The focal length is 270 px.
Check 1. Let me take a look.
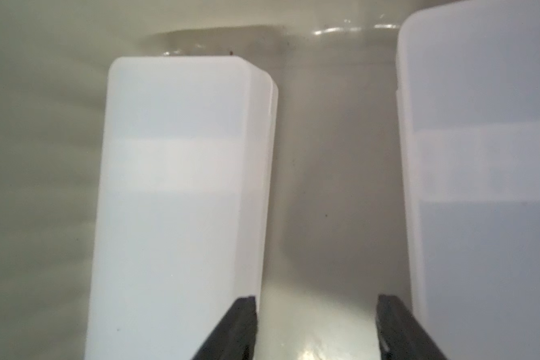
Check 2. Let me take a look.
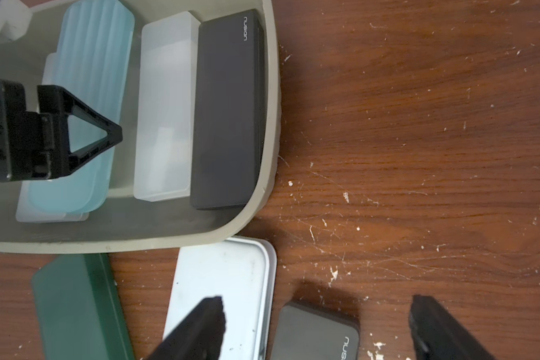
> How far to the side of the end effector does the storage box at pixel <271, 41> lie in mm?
The side offset from the fingertips to the storage box at pixel <271, 41> works out to 30 millimeters left.
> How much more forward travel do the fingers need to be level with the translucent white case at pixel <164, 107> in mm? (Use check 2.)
The axial distance from the jaws to the translucent white case at pixel <164, 107> is 228 millimeters.
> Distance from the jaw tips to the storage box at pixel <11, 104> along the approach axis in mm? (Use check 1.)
The forward distance from the fingertips along the tool axis to the storage box at pixel <11, 104> is 40 millimeters.
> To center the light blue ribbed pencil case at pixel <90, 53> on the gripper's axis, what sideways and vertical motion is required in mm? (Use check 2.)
Getting the TCP in line with the light blue ribbed pencil case at pixel <90, 53> takes 232 millimeters left and 52 millimeters up.
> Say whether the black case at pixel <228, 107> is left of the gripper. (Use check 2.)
Yes
